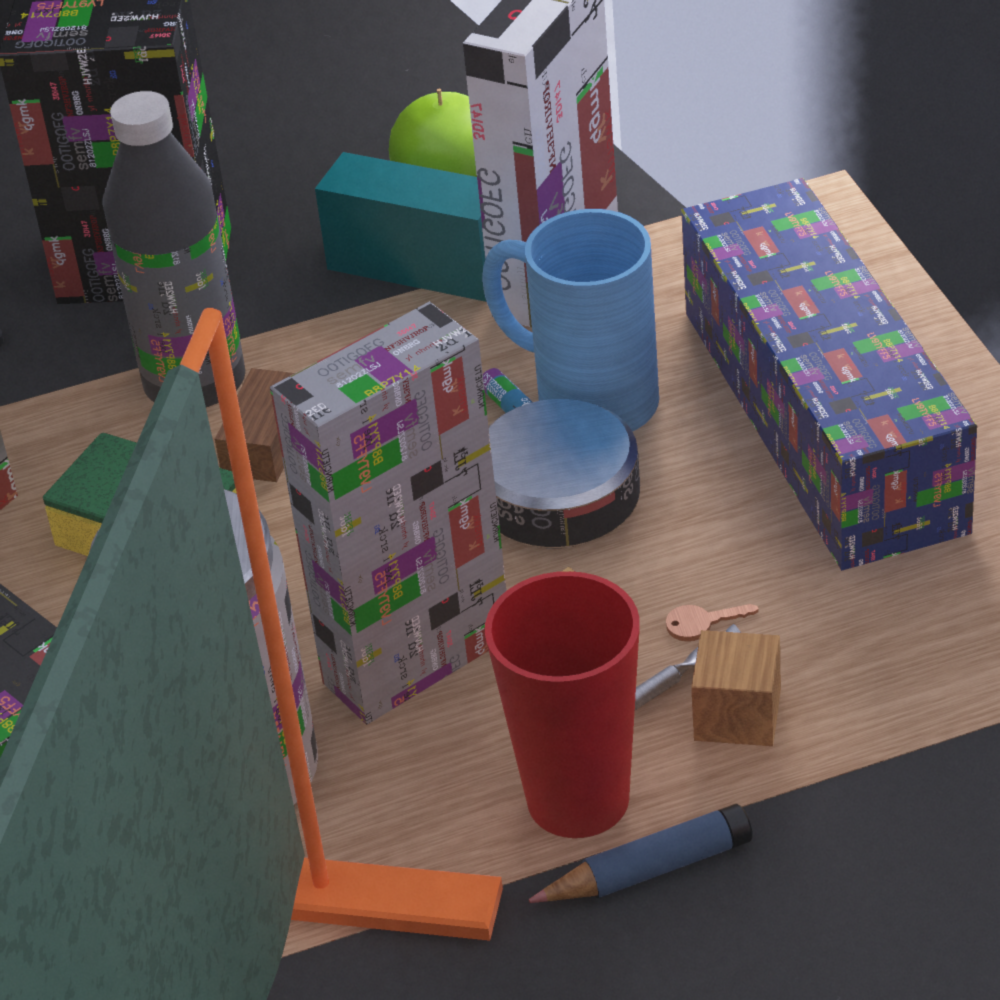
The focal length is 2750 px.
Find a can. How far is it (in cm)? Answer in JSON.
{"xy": [563, 472], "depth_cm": 139.9}
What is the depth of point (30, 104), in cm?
150.1
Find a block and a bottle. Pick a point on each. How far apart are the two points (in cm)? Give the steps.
Block: pixel (403, 225), depth ≈ 155.0 cm
Bottle: pixel (165, 244), depth ≈ 143.8 cm
Offset in the image plane ≈ 12.2 cm
Depth offset = 155.0 - 143.8 = 11.2 cm
Distance = √(offset in the image plane² + depth offset²) = √(12.2² + 11.2²) = 16.6 cm
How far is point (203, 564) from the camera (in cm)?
100.9
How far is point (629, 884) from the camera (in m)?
1.234
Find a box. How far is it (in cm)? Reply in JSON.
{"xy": [539, 122], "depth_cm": 145.3}
